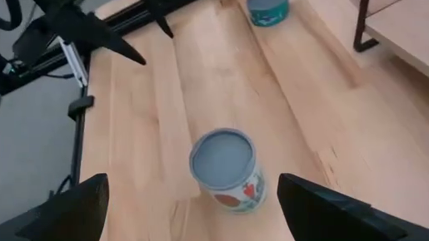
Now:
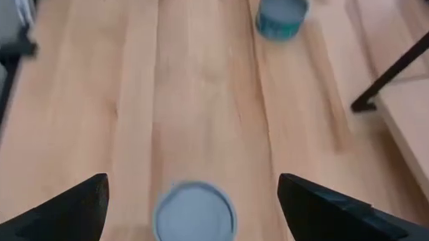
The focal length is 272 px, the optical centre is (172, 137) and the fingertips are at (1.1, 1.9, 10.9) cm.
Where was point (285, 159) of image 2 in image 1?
[304, 107]
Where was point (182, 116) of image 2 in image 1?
[209, 107]
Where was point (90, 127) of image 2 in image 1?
[140, 138]
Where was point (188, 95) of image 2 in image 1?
[210, 91]
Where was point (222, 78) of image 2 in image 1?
[234, 69]
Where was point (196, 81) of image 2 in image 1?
[213, 80]
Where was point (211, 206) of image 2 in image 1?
[235, 146]
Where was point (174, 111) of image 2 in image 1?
[202, 106]
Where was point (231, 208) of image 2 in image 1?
[251, 145]
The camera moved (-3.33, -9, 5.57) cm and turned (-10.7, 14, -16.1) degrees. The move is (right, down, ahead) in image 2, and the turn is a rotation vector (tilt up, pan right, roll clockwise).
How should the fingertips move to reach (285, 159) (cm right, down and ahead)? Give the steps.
Same point in image 1: (304, 107)
Lens distortion: small
With the camera's turn undone = (304, 107) rotated by (10.7, -14, 16.1) degrees = (242, 86)
Shift in y = 86 - 159 = -73 px
Pixels from centre = 86 - 137 = -51 px
Depth = (focal length × move down - pixels from centre × move ahead) / shift = (272 × (-9) - (-51) × 5.57) / (-73) = (-2448 - (-284.07)) / (-73) = -2163.93 / (-73) = 29.6 cm
Right of the camera = (x - centre x) × depth / focal length = (285 - 172) × 29.6 / 272 = 12.3 cm
Down from the camera = (y - centre y) × depth / focal length = (159 - 137) × 29.6 / 272 = 2.4 cm
From the fingertips = (right, down, depth) - fingertips = (12.3, 2.4, 29.6) - (1.1, 1.9, 10.9) = (11.2, 0.5, 18.7) cm
Between the fingers? no
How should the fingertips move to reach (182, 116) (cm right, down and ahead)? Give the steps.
Same point in image 1: (209, 107)
Lens distortion: small
With the camera's turn undone = (209, 107) rotated by (10.7, -14, 16.1) degrees = (157, 57)
Shift in y = 57 - 116 = -59 px
Pixels from centre = 57 - 137 = -80 px
Depth = (focal length × move down - pixels from centre × move ahead) / shift = (272 × (-9) - (-80) × 5.57) / (-59) = (-2448 - (-445.6)) / (-59) = -2002.4 / (-59) = 33.9 cm
Right of the camera = (x - centre x) × depth / focal length = (182 - 172) × 33.9 / 272 = 1.2 cm
Down from the camera = (y - centre y) × depth / focal length = (116 - 137) × 33.9 / 272 = -2.6 cm
From the fingertips = (right, down, depth) - fingertips = (1.2, -2.6, 33.9) - (1.1, 1.9, 10.9) = (0.1, -4.5, 23.0) cm
Between the fingers? no
